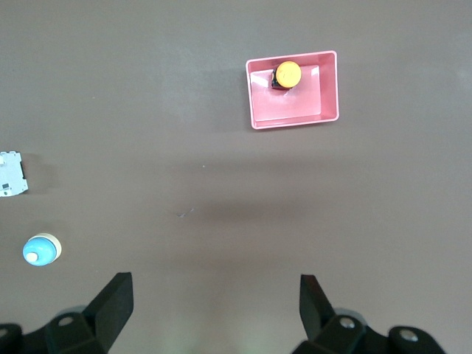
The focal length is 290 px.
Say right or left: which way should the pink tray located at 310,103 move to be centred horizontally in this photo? Left
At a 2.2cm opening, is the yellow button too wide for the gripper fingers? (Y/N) Y
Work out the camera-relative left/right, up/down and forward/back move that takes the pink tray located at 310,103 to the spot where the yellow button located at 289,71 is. Left 5.6cm, up 2.6cm, back 9.0cm
